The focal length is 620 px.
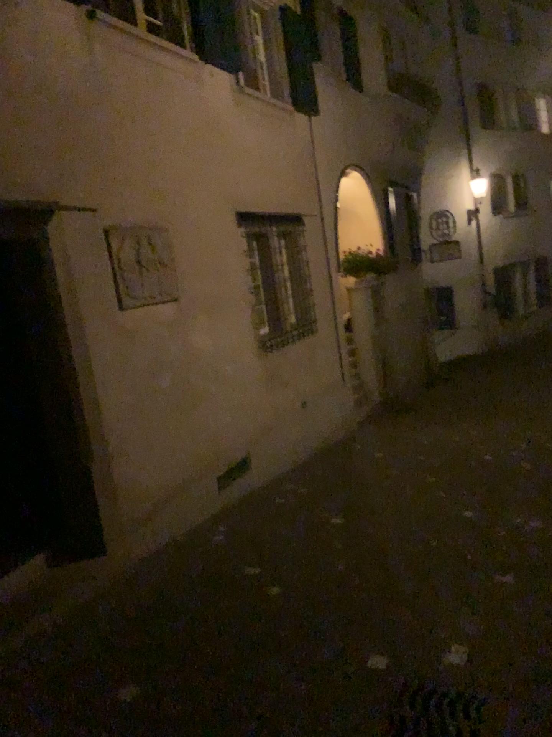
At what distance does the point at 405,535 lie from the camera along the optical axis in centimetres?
452

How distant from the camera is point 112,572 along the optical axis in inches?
160

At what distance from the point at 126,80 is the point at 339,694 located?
14.3ft

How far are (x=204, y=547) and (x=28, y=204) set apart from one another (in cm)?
265

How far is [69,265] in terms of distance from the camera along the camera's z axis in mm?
4027

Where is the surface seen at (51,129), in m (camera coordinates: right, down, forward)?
(-1.43, -1.48, 3.96)

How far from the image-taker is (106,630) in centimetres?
339

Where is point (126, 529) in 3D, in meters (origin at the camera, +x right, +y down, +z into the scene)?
(-1.07, 1.22, 4.46)

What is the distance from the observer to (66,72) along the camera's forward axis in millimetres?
4129

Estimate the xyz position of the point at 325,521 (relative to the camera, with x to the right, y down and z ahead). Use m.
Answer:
(0.40, 1.28, 4.92)

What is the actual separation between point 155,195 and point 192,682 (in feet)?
11.6

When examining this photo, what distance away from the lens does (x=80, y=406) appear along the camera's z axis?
407 centimetres

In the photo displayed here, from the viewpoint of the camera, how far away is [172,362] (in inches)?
196

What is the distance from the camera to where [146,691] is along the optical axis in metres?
2.82

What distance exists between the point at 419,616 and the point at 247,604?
3.23ft

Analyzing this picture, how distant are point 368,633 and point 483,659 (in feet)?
1.90

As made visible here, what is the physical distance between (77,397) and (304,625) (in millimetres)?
2019

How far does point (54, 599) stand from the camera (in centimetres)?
370

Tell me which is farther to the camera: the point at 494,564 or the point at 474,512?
the point at 474,512
